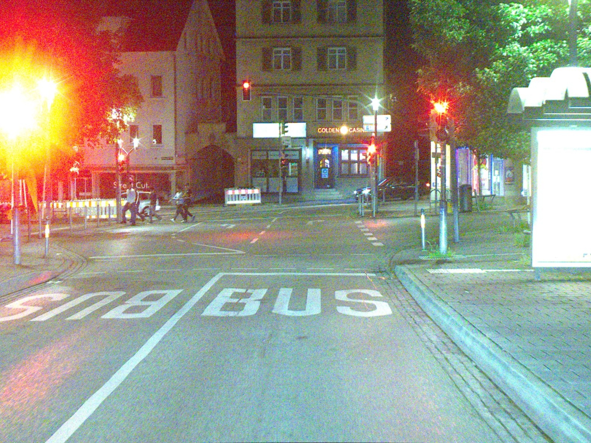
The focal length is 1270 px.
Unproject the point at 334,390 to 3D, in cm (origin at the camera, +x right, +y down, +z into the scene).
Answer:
(29, 125, 947)

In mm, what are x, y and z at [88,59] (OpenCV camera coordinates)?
(-8396, -6544, 51383)

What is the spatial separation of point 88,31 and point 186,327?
41.9m

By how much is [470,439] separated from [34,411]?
2.99m

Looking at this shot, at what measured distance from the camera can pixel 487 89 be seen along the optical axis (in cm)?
2171

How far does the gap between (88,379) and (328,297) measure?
7577 mm

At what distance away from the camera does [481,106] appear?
21.4m

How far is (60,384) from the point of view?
32.8ft

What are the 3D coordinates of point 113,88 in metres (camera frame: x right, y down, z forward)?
(-7.86, -5.71, 54.59)

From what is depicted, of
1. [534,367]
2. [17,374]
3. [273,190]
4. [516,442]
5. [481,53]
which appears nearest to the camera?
[516,442]

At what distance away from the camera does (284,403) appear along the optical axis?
8883 mm

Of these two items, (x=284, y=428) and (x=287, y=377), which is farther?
(x=287, y=377)

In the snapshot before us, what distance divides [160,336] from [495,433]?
562 centimetres

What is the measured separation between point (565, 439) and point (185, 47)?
7308 cm

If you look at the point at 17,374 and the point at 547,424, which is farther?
the point at 17,374

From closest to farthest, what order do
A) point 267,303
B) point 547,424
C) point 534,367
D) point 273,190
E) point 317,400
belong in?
point 547,424, point 317,400, point 534,367, point 267,303, point 273,190

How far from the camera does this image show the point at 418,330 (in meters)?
13.5

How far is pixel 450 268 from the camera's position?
20695 millimetres

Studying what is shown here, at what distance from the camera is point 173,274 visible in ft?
72.4

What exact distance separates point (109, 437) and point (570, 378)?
11.1 feet

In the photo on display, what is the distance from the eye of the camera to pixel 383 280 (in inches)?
814

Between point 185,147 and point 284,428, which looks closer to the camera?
point 284,428

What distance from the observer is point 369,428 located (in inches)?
317
